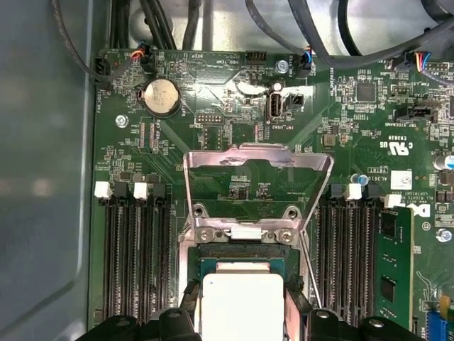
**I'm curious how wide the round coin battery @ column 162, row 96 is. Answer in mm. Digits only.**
24

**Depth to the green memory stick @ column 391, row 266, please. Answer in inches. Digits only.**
6

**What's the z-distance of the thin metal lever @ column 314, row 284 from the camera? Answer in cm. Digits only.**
16

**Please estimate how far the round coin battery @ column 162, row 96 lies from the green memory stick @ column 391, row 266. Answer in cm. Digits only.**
16

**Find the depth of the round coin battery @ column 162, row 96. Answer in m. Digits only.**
0.16

